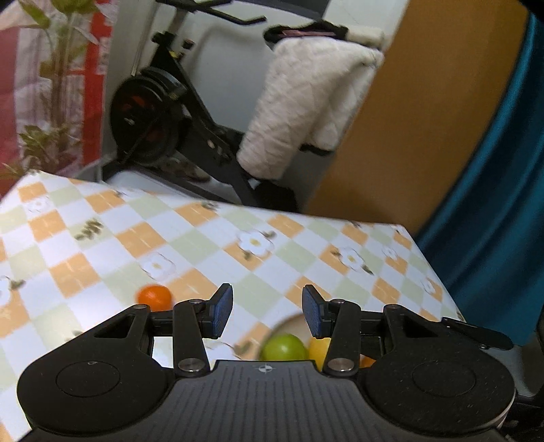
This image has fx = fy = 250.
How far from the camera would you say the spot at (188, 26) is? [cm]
92.9
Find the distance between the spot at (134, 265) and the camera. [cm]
28.7
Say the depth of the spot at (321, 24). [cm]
64.2
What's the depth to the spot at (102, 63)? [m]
0.608
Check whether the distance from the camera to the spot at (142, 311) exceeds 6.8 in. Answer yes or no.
No.
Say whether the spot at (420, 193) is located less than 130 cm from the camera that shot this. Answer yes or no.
Yes.
